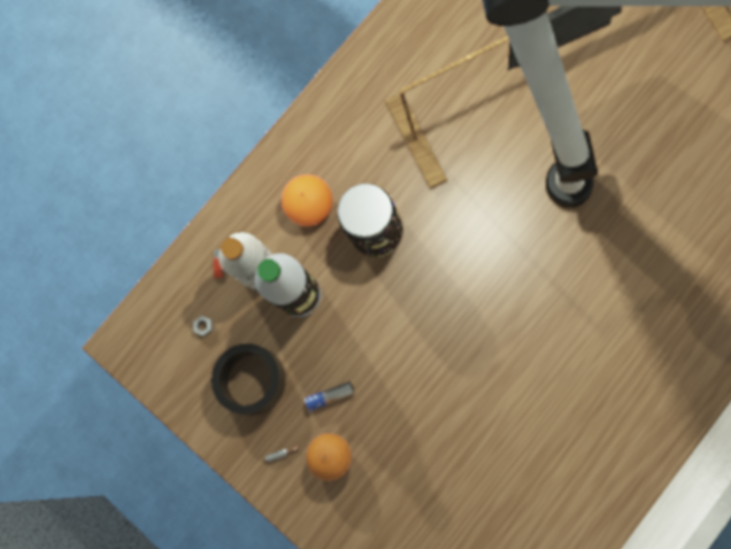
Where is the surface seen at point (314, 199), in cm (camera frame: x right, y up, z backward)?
(-7.6, 11.1, -153.6)

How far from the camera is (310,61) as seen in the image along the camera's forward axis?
7.748 ft

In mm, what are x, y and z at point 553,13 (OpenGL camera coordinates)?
(253, 350, -1366)

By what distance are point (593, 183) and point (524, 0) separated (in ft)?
2.382

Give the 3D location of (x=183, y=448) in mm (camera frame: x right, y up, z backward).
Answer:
(-384, -365, -2242)

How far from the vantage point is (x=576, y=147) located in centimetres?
129.8

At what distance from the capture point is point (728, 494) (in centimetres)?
108.3

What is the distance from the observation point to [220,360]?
60.32 inches

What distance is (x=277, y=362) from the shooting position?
1529 mm

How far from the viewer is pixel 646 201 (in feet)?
5.037

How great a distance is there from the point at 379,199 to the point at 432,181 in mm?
151

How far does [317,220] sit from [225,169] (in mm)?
839

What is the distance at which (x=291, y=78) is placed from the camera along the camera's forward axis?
236.0 centimetres

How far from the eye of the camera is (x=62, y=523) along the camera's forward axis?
193.0 cm

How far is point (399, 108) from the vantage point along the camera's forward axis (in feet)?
5.254
